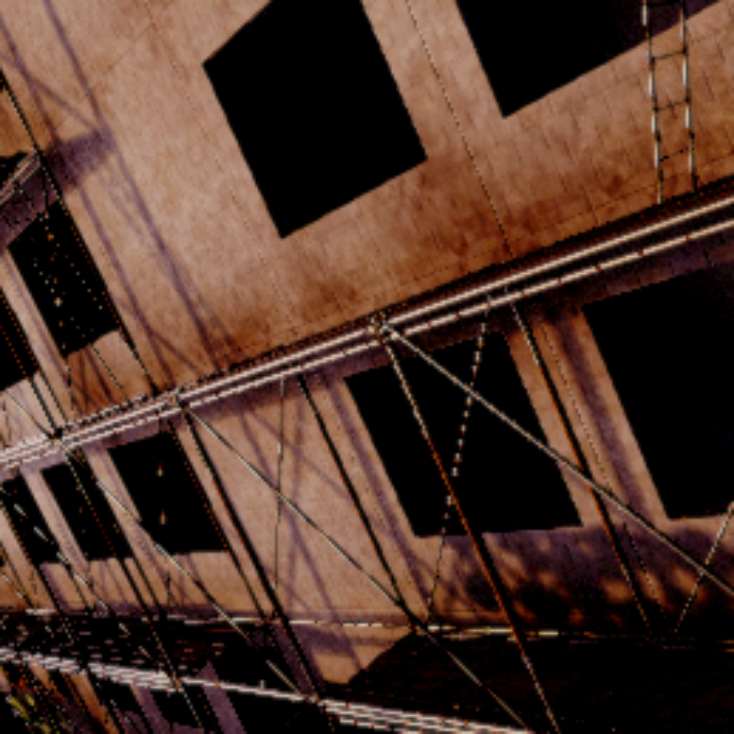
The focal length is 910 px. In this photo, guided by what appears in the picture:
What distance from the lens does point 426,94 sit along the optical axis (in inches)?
334

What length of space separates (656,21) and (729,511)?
10.5m

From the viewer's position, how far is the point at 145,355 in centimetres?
1514

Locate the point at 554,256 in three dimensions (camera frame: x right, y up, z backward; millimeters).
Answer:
(1264, 739, -5908)

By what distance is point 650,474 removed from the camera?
26.8 feet

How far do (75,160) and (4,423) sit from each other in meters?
9.15

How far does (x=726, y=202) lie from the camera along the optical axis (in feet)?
15.3

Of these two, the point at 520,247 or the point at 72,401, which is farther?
the point at 72,401

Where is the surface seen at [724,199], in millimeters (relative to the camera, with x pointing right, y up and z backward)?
(1965, 921, -4688)

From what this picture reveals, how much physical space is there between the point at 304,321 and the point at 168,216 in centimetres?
280

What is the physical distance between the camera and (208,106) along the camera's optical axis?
11.2 meters

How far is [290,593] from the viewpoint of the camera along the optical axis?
48.1ft

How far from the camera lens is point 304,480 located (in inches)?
511

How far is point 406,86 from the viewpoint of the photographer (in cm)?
864

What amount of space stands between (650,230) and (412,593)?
7937 mm

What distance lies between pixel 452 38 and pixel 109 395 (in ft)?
35.2

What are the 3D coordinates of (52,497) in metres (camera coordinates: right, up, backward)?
(-6.47, -2.76, -21.26)

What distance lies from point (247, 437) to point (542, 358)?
20.9 ft

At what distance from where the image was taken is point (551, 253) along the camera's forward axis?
617 centimetres
